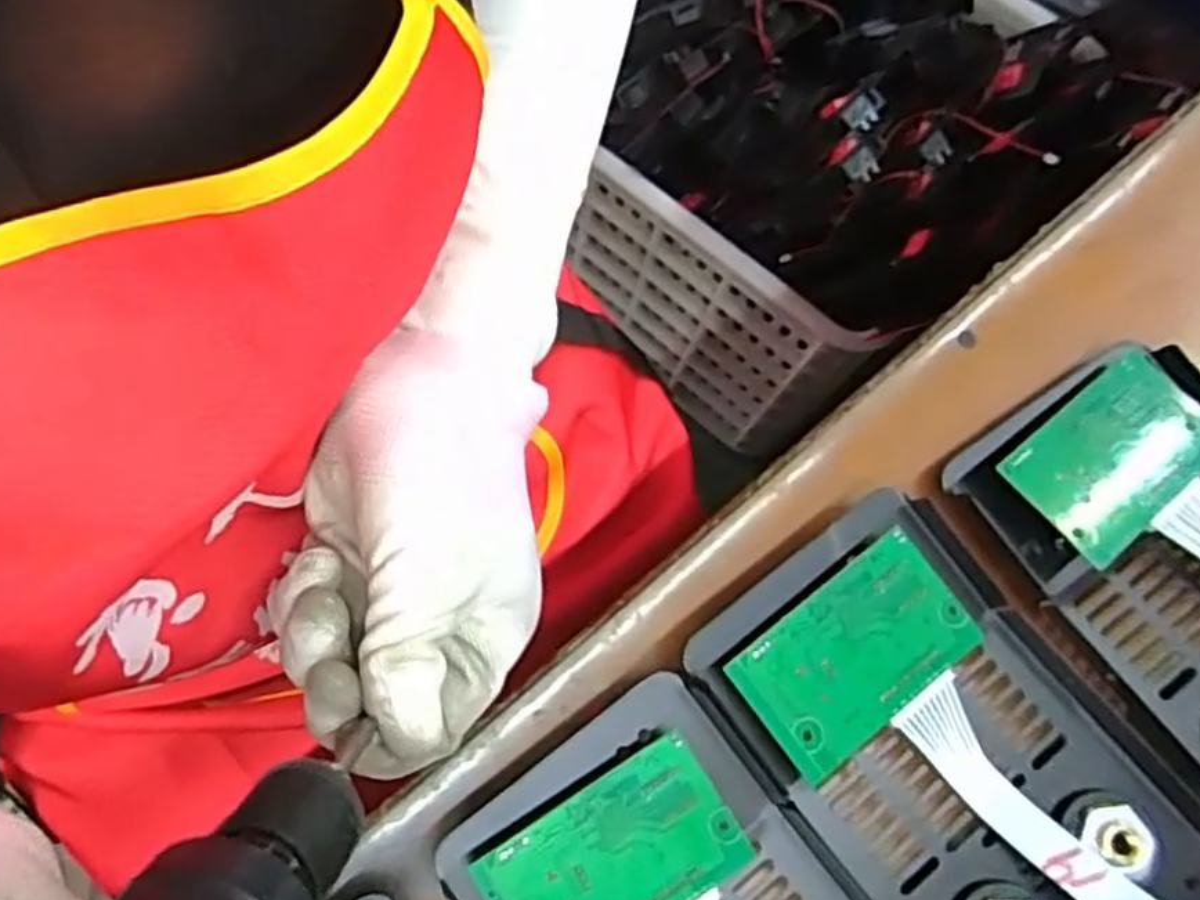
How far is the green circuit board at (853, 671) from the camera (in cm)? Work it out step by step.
Edges: (767, 732), (945, 581)
True size: about 7.2 cm
Size in the image = sqrt((945 - 767)^2 + (732 - 581)^2) = 233 px
Focal length: about 910 px
Depth = focal length * true size / size in the image = 910 * 7.2 / 233 = 28.1 cm
